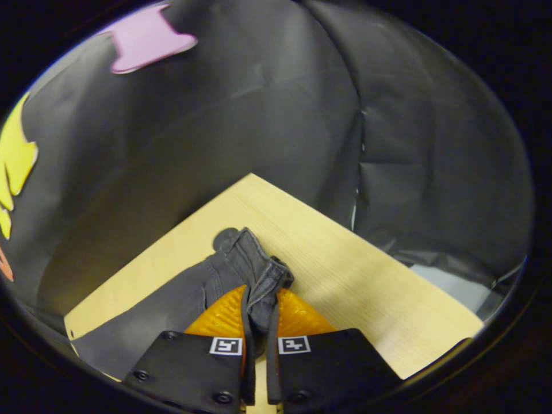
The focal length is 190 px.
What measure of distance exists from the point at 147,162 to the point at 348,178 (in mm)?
599

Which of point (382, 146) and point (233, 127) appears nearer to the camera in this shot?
point (233, 127)

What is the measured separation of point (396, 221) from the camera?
712 mm

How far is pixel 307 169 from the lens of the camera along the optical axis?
48.3cm

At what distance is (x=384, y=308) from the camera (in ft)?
0.506

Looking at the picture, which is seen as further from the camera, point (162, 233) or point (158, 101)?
point (162, 233)

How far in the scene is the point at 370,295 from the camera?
17.5 centimetres

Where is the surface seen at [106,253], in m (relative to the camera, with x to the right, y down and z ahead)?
(-0.415, 0.129, 0.295)

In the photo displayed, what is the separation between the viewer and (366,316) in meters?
0.156

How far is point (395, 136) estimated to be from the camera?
47.2 cm

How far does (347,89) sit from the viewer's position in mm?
394

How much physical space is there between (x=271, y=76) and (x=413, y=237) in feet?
3.073

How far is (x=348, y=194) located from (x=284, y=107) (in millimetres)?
449

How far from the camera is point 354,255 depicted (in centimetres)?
22.5

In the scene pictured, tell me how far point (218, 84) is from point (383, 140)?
1.716 ft

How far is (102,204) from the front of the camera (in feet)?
0.804

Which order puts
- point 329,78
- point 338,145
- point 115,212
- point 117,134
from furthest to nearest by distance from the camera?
point 338,145 → point 329,78 → point 115,212 → point 117,134

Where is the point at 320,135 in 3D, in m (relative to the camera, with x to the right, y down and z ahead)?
(0.121, -0.211, 0.444)

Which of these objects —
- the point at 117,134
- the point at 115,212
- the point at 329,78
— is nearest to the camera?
the point at 117,134

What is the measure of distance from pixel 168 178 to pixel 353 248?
359 mm

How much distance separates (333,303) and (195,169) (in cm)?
36.3

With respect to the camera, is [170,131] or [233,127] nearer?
[170,131]

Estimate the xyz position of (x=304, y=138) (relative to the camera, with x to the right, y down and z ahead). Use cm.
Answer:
(7.5, -19.5, 43.6)
